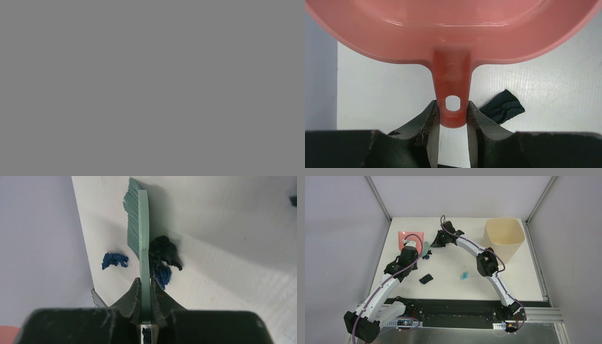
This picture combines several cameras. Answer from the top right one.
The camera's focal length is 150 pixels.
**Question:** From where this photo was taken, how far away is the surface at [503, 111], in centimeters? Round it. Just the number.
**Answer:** 28

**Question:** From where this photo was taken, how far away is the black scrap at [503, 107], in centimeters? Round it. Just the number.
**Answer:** 28

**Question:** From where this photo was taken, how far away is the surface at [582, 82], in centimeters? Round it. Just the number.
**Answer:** 27

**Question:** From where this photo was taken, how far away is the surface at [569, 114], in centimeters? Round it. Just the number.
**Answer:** 27

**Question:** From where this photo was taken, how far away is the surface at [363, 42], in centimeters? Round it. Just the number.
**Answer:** 9

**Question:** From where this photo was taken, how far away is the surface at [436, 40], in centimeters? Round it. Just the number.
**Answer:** 10

